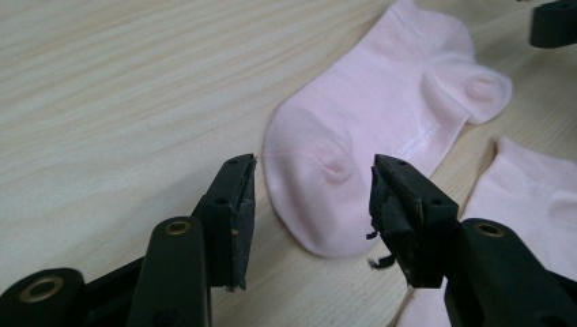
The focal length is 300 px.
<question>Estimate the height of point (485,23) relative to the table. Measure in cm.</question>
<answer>approximately 0.0 cm</answer>
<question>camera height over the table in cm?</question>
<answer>approximately 12.9 cm</answer>
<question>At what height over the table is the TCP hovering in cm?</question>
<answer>approximately 2.7 cm</answer>
